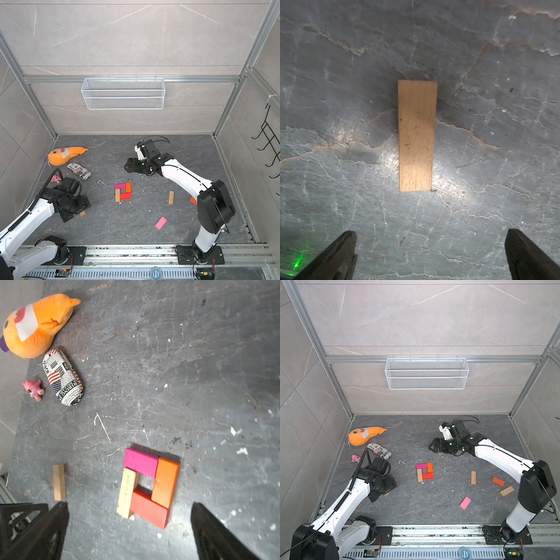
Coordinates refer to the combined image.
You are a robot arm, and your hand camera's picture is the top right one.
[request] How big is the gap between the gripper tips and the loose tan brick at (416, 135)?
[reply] 2.4 in
